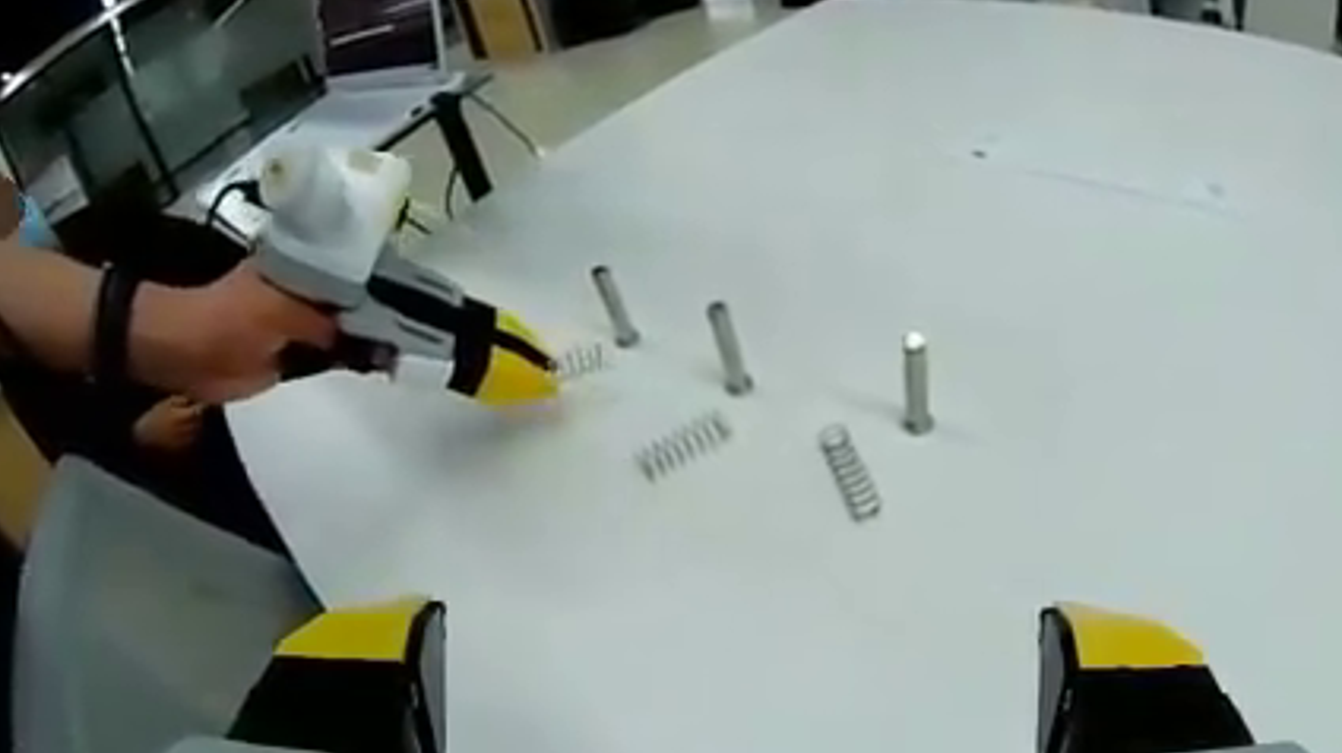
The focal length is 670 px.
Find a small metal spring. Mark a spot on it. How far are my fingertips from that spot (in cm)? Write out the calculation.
Where the fingertips would meet: at (748, 630), depth ≈ 12.5 cm
Small metal spring: at (707, 435), depth ≈ 36.5 cm
Ahead = object depth − fingertip depth = 36.5 − 12.5 = 24.0 cm
Right of the fingertips ≈ -1.6 cm
Down from the fingertips ≈ -0.1 cm
Total distance = √(ahead² + right² + down²) = √(24.0² + (-1.6)² + (-0.1)²) = 24.1 cm
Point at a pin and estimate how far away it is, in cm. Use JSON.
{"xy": [599, 276], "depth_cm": 41.1}
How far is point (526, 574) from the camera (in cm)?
31.1
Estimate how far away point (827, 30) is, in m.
0.973
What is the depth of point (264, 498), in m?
0.394
